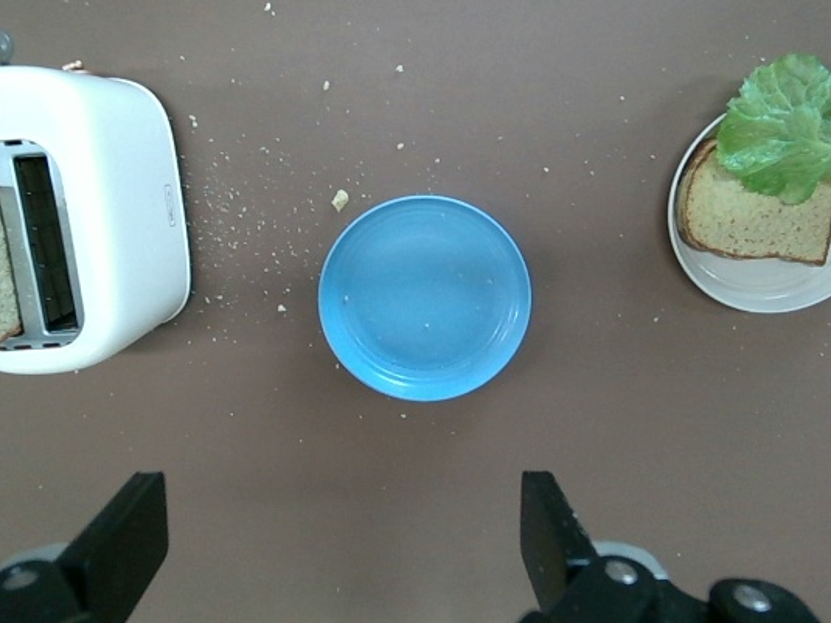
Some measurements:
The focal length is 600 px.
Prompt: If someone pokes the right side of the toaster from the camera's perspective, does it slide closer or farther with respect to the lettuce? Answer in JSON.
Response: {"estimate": "farther"}

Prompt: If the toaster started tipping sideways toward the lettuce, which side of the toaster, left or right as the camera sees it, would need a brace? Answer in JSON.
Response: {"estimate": "right"}

